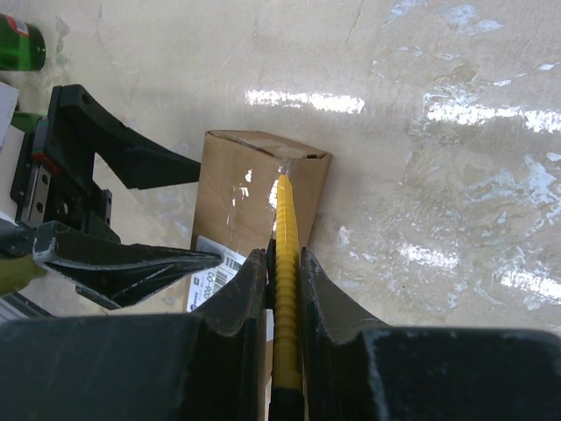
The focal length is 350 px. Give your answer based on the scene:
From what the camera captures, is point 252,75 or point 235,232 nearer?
point 235,232

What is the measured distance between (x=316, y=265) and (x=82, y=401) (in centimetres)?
9.7

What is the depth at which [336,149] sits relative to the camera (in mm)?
277

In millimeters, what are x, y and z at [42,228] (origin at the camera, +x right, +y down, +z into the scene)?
(-127, 7, 177)

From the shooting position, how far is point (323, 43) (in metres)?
0.265

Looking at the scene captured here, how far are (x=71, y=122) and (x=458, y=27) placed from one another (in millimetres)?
264

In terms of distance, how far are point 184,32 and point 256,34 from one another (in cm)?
8.6

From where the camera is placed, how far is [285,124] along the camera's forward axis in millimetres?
295

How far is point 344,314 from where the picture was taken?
80 mm

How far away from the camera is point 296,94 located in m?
0.285

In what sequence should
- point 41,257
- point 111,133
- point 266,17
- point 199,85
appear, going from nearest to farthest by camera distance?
1. point 41,257
2. point 111,133
3. point 266,17
4. point 199,85

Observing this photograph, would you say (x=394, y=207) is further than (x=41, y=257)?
Yes

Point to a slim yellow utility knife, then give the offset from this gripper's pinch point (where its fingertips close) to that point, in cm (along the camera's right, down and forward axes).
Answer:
(286, 228), offset (0.1, -1.3, -0.9)

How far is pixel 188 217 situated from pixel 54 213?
0.162 metres

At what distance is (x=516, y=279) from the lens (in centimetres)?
22.9

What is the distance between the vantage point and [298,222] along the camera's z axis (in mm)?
254

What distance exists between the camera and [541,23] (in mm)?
198

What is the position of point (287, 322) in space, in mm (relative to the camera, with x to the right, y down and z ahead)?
(0, 33, 106)
